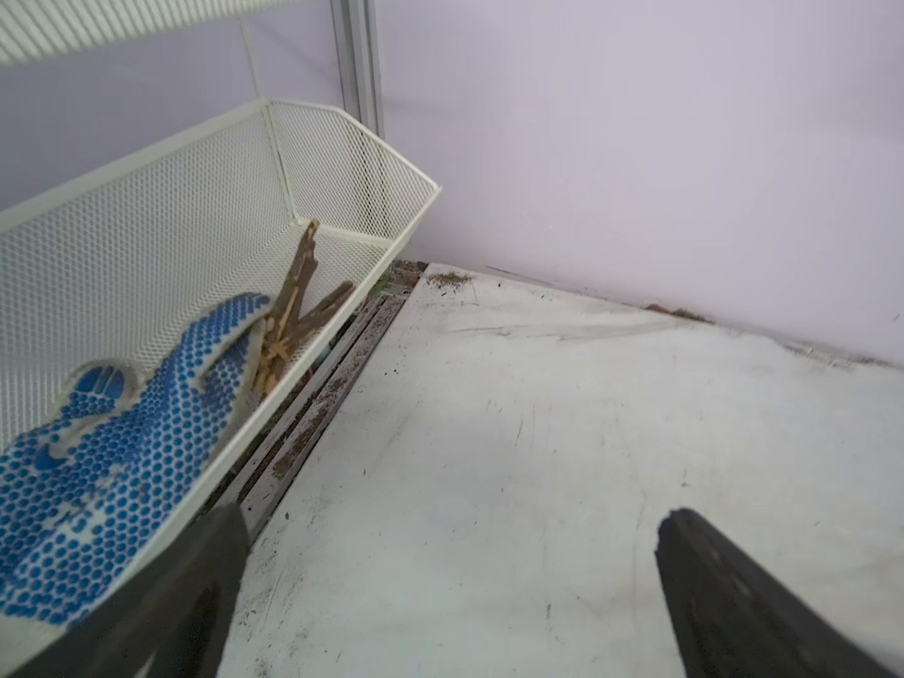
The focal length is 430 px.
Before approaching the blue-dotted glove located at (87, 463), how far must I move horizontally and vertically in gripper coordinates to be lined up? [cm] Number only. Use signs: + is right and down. (-17.2, 6.9)
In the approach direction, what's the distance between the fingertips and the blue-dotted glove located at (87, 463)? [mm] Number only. 81
